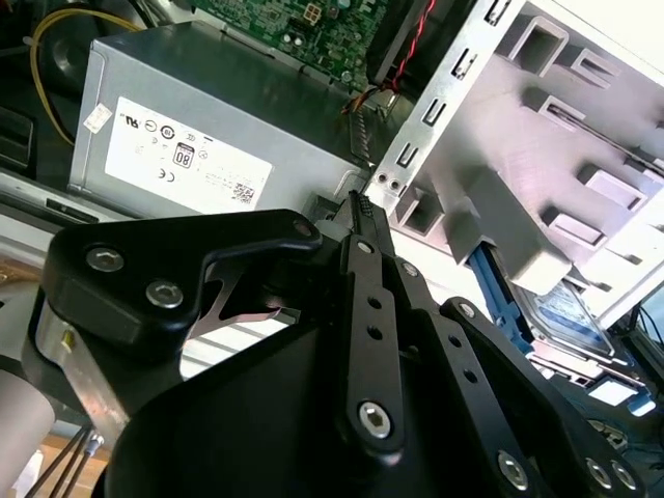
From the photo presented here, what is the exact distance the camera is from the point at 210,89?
19.5 centimetres

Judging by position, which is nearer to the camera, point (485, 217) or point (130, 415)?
point (130, 415)

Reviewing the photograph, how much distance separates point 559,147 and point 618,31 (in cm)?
9.0

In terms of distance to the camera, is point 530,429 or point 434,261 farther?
point 434,261

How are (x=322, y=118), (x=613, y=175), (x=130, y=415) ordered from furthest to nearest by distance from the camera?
(x=613, y=175) > (x=322, y=118) > (x=130, y=415)

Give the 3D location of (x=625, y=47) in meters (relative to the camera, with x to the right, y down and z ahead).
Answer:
(0.224, -0.151, 0.309)

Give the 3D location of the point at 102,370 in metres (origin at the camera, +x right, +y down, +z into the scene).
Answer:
(-0.040, 0.022, 0.071)

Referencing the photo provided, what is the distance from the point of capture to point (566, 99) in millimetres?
326

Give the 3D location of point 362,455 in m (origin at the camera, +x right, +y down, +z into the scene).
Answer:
(0.005, 0.031, 0.060)

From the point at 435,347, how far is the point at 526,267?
7.23 inches

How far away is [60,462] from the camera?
476mm

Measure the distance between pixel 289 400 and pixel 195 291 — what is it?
1.11 inches

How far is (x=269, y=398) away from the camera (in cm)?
7.0

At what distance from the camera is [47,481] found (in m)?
0.474

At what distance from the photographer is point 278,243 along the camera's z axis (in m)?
0.107

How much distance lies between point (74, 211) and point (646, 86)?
41.1cm

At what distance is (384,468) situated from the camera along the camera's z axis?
6.2 cm

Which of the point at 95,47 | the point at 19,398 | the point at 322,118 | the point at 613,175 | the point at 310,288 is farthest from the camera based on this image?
the point at 19,398

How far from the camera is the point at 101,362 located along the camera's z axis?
7.2 cm

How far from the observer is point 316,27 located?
0.296 meters

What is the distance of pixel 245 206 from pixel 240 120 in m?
0.046

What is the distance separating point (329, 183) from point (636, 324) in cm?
126.3

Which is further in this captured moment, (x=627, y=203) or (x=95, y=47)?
(x=627, y=203)
